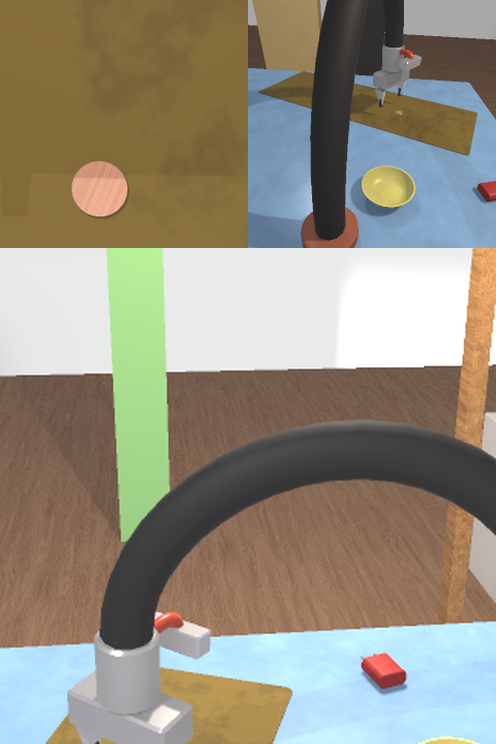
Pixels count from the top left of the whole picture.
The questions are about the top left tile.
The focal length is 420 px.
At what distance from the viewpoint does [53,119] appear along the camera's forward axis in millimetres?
161

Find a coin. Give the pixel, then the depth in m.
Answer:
(99, 188), 0.158 m

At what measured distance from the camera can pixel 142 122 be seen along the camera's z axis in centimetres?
15.8

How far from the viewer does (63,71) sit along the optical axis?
16.0cm

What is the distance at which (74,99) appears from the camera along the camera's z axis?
0.525 feet
